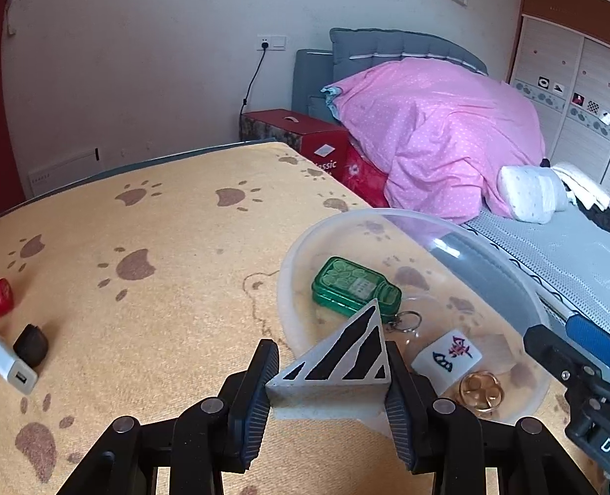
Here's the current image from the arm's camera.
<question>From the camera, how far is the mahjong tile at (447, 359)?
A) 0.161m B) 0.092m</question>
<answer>A) 0.161m</answer>
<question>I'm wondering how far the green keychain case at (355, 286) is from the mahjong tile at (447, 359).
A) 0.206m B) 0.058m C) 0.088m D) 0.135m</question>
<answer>C) 0.088m</answer>
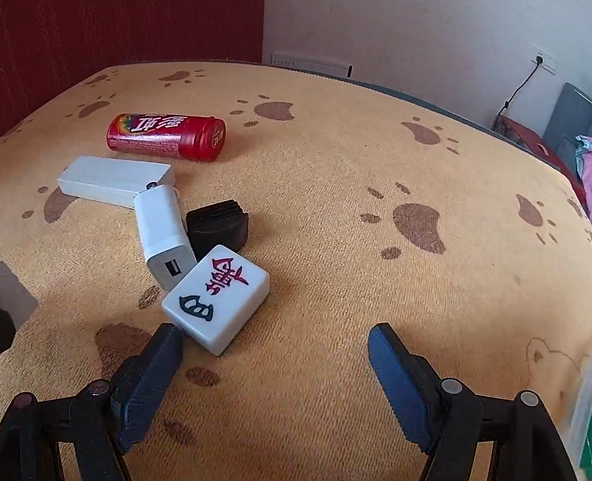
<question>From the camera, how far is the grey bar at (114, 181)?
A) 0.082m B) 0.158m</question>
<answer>B) 0.158m</answer>
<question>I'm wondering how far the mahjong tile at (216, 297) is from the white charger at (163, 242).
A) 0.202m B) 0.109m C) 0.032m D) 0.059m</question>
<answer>C) 0.032m</answer>
